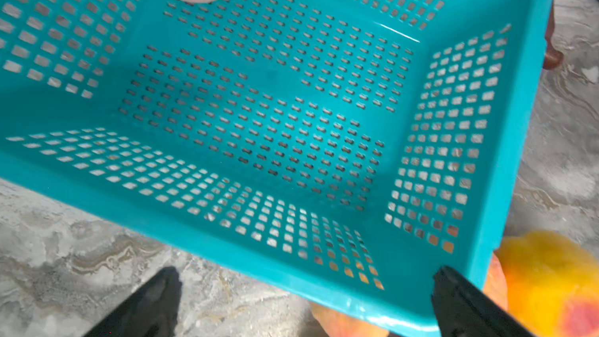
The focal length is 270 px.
Taking the yellow round toy peach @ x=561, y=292 as the fixed target, in which direction, right or left, must the basket @ x=294, y=127 travel within the frame?
Answer: Right.
In the displayed image, does the yellow round toy peach lie down or up relative to the basket @ x=294, y=127?
Answer: Down.
